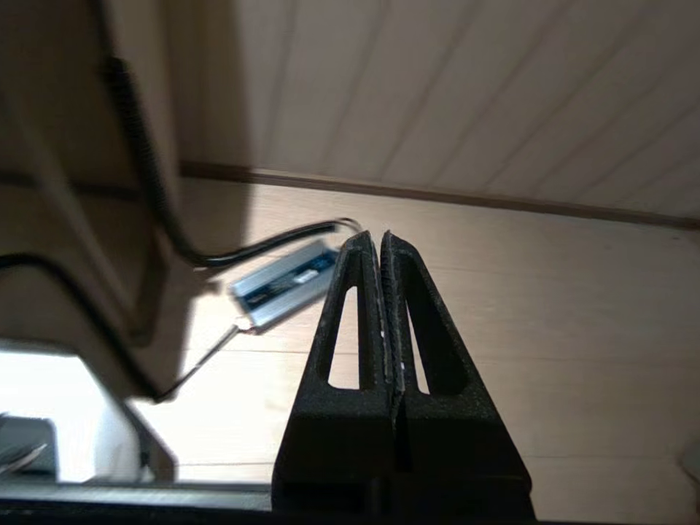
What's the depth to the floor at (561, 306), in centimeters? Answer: Depth: 125.4 cm.
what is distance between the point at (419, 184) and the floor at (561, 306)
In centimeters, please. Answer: Close to 49.3 cm.
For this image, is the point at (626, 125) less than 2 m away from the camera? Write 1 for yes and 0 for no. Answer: 1
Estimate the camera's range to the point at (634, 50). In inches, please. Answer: Depth: 31.4 in.
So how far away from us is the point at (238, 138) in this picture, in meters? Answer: I'd estimate 1.034 m.
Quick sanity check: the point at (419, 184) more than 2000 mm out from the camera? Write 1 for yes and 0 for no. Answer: 0
